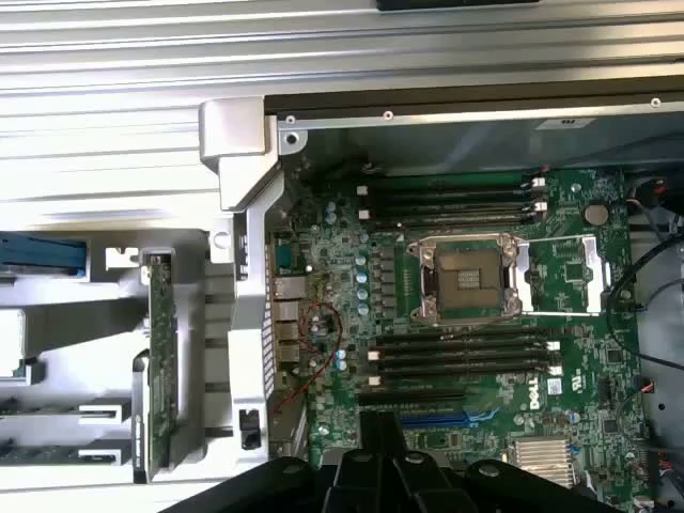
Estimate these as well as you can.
How far is it from the surface at [244, 122] over to the grooves at [74, 406]?
Answer:
Just about 12.3 in.
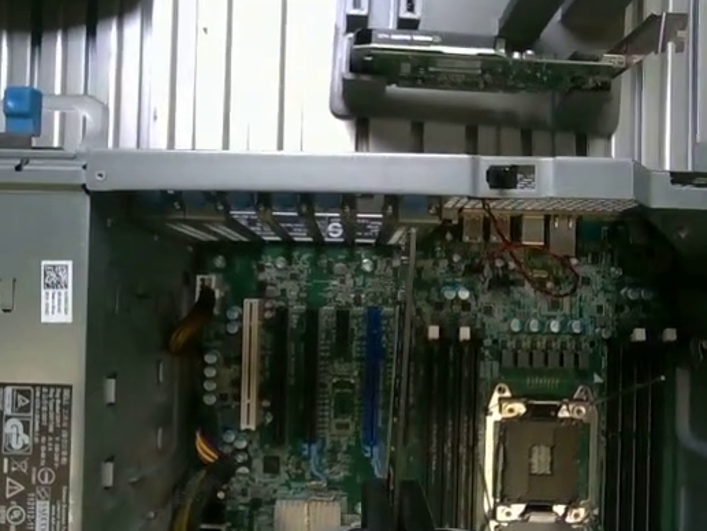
How far is it from the surface at [702, 200] over to the processor socket at [540, 456]?
Answer:
Just about 8.0 in.
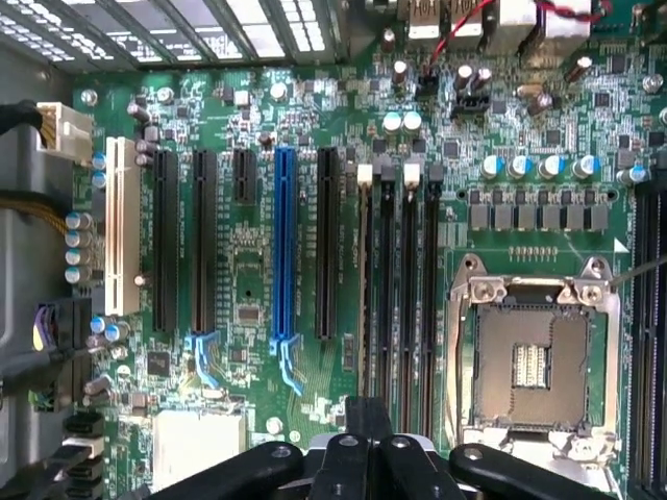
How far is it from the surface at [21, 377] over to the open silver processor socket at [533, 366]?
Answer:
Just about 8.3 in.
